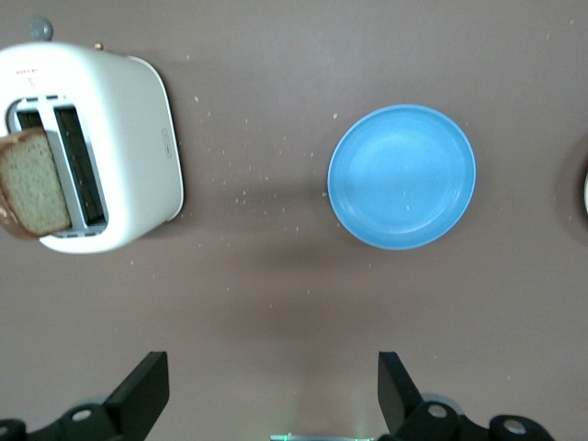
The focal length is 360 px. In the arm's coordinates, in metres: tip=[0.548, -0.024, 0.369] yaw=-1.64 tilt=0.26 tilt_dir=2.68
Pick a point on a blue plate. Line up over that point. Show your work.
Blue plate: at (401, 176)
Where the gripper would land: (316, 183)
Offset right in the picture ≈ 0.122 m
Offset up in the picture ≈ 0.010 m
Picture right, in the arm's axes = (cos(yaw), sin(yaw)) = (cos(-1.64), sin(-1.64)) = (-0.069, -0.998)
Picture up, in the arm's axes = (-sin(yaw), cos(yaw)) = (0.998, -0.069)
Move = offset right × picture right + offset up × picture up = 0.122 × (-0.069, -0.998) + 0.010 × (0.998, -0.069) = (0.002, -0.122) m
New position = tip + move = (0.548, -0.024) + (0.002, -0.122) = (0.550, -0.146) m
Length of the move = √(0.002² + (-0.122)²) = 0.122 m
Lined up to begin with (within 0.02 m)? 0.122 ≥ 0.02, so no
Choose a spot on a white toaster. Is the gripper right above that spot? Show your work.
White toaster: at (129, 137)
Where the gripper would land: (316, 183)
Offset right in the picture ≈ -0.200 m
Offset up in the picture ≈ 0.079 m
Picture right, in the arm's axes = (cos(yaw), sin(yaw)) = (cos(-1.64), sin(-1.64)) = (-0.069, -0.998)
Picture up, in the arm's axes = (-sin(yaw), cos(yaw)) = (0.998, -0.069)
Move = offset right × picture right + offset up × picture up = -0.200 × (-0.069, -0.998) + 0.079 × (0.998, -0.069) = (0.093, 0.194) m
New position = tip + move = (0.548, -0.024) + (0.093, 0.194) = (0.641, 0.170) m
Length of the move = √(0.093² + 0.194²) = 0.215 m
Lined up (within 0.02 m)? 0.215 ≥ 0.02, so no
